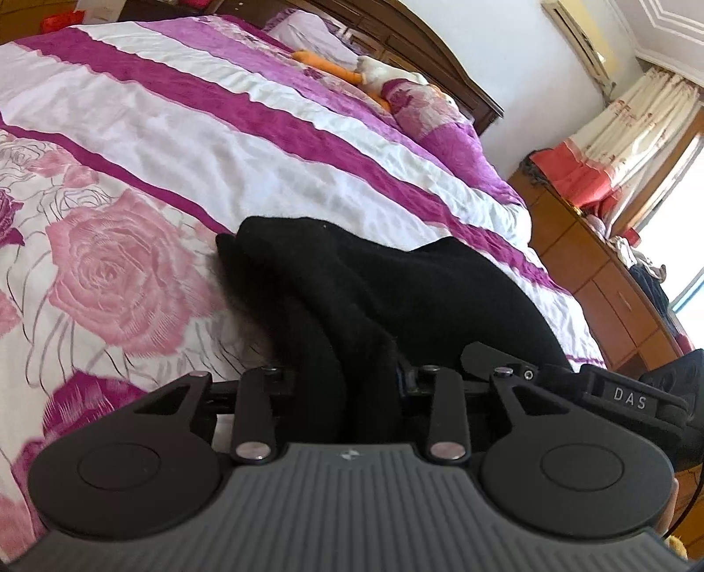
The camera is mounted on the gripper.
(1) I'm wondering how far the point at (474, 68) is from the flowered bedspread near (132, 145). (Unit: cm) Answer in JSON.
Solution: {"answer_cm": 223}
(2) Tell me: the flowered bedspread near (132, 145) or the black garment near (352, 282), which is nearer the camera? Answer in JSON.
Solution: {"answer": "black garment"}
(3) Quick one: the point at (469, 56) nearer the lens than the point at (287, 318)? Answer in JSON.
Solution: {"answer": false}
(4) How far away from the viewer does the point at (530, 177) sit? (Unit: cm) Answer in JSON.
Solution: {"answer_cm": 216}
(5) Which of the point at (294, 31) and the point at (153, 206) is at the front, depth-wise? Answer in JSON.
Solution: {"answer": "point at (153, 206)"}
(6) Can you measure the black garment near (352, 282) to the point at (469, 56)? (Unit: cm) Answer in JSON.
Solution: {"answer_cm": 225}
